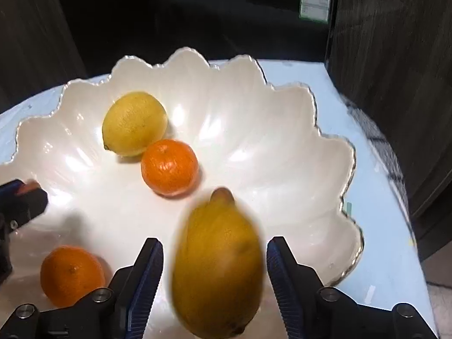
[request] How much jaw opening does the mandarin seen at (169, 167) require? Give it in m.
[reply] 0.04 metres
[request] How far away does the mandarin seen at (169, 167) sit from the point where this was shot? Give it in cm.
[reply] 19 centimetres
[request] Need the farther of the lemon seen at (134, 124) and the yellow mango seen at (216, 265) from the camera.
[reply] The lemon
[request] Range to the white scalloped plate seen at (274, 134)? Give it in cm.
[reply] 20 centimetres
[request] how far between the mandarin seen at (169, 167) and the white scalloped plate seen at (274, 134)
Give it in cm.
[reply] 8 centimetres
